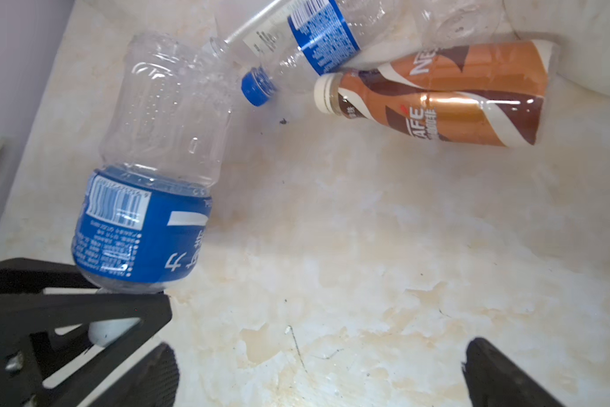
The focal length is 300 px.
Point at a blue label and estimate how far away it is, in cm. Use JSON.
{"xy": [316, 21], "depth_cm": 24.2}
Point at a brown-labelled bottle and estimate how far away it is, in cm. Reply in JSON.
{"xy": [463, 93], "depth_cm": 17.7}
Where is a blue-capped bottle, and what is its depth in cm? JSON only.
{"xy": [147, 200], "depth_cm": 14.7}
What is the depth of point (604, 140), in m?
0.190
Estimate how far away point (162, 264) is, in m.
0.153
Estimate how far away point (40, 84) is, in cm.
58.9
